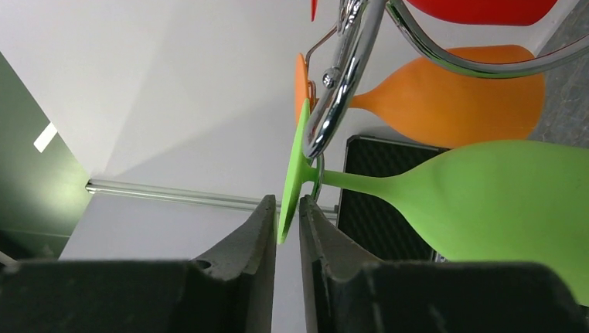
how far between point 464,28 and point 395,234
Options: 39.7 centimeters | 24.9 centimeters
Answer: 39.7 centimeters
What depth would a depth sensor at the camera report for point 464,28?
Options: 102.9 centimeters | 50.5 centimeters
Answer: 50.5 centimeters
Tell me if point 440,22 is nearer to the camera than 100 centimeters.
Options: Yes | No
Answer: Yes
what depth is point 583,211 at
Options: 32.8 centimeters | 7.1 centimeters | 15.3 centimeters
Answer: 15.3 centimeters
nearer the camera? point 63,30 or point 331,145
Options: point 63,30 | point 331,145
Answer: point 63,30
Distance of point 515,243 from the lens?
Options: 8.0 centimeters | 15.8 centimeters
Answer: 15.8 centimeters
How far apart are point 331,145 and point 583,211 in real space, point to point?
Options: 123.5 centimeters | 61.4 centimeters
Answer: 61.4 centimeters
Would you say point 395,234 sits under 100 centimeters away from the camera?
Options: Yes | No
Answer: Yes
